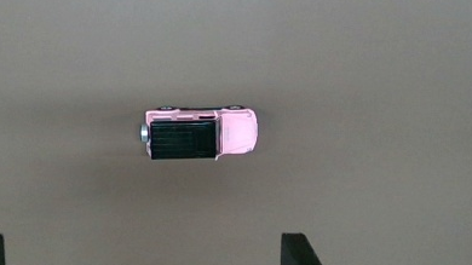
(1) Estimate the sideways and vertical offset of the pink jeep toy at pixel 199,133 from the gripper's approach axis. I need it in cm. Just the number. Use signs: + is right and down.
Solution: (3.7, 4.0)
